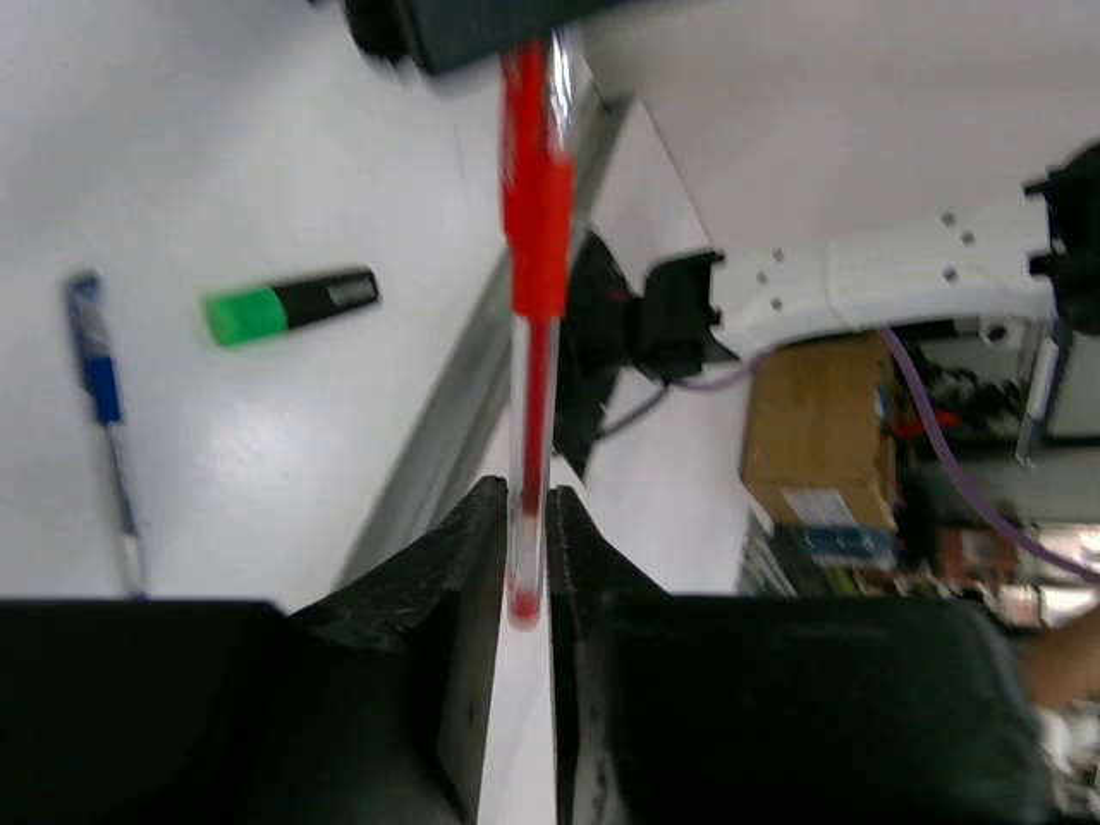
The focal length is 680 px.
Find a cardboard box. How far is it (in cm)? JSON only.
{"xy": [818, 454], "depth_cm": 84.2}
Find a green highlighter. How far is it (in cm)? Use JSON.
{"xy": [265, 310], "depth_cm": 33.9}
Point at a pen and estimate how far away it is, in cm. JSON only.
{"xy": [81, 291], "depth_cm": 28.4}
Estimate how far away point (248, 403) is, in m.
0.35
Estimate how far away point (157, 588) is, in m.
0.31
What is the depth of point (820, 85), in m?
0.63
